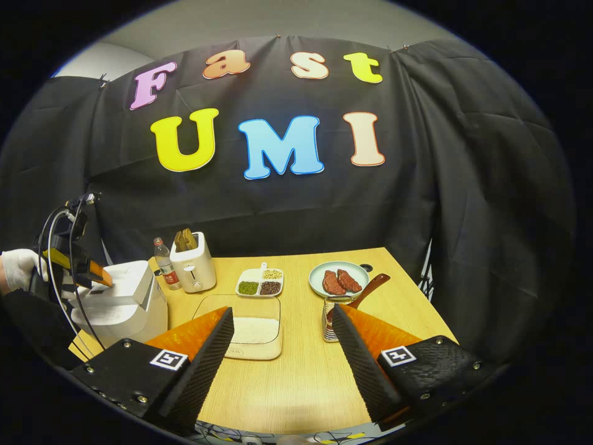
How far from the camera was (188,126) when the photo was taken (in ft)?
2.233

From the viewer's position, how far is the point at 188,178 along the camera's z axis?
760 millimetres

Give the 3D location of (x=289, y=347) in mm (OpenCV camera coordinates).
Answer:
(-10, 334, 382)

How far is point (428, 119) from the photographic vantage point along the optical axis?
2.368ft

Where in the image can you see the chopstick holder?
[329, 322]

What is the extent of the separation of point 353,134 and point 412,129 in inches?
13.84

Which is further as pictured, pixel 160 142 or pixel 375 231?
pixel 375 231

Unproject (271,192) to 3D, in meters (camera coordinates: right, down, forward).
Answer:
(-0.107, -0.147, 0.846)

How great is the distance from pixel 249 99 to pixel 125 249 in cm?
107.8

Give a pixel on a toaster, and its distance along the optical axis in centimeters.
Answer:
(193, 267), 53.6 centimeters

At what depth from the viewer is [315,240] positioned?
927 mm

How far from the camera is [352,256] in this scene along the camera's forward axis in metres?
0.790

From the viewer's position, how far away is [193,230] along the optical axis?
831 millimetres

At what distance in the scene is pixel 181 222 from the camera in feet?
2.659

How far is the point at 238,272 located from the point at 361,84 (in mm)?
1175

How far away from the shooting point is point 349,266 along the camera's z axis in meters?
0.691

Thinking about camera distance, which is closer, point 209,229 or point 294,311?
point 294,311

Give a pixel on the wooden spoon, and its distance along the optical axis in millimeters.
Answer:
(370, 287), 395 millimeters

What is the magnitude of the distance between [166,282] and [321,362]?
57.9cm

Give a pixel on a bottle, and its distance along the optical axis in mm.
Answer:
(164, 272), 547 mm

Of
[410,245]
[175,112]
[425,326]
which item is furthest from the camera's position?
[410,245]

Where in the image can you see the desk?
(291,383)
